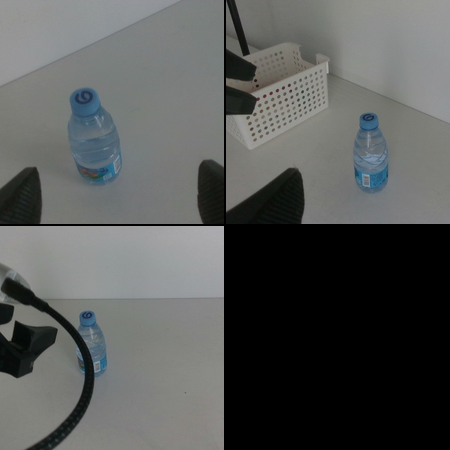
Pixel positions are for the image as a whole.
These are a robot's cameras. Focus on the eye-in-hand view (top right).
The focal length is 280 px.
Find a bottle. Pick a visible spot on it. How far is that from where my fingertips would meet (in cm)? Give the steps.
Where the fingertips would meet: at (387, 189), depth ≈ 11.9 cm
Bottle: at (371, 154), depth ≈ 47.2 cm
Forward = object depth - fingertip depth = 47.2 - 11.9 = 35.3 cm
Right of the fingertips ≈ -0.5 cm
Down from the fingertips ≈ 3.7 cm
Total distance = √(forward² + right² + down²) = √(35.3² + (-0.5)² + 3.7²) = 35.5 cm
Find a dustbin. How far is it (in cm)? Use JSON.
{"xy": [275, 93], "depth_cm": 60.9}
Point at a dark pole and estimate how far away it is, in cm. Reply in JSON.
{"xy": [236, 25], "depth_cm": 70.8}
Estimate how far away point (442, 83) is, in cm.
66.7
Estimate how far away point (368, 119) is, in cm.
45.3
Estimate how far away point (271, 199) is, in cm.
8.8
